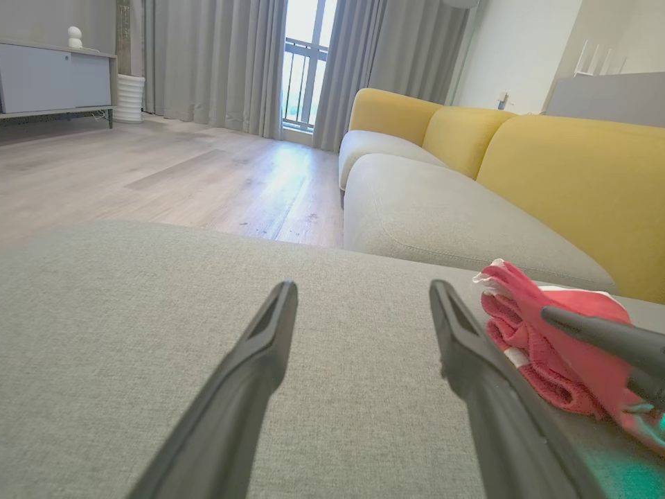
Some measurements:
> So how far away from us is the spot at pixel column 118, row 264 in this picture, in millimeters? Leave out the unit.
333
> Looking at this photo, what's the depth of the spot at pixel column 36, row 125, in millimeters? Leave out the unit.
2282
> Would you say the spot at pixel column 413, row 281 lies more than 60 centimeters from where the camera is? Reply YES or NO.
NO
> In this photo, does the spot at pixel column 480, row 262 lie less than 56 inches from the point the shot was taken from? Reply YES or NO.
YES
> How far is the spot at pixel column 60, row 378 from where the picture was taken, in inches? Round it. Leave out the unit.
8
